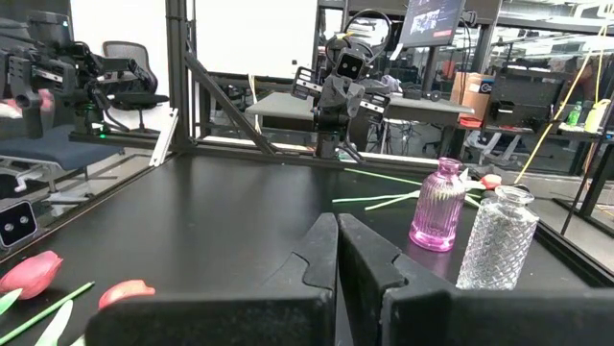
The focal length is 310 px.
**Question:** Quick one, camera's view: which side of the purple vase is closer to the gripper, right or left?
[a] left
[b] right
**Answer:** a

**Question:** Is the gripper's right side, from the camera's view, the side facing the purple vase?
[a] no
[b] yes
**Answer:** b

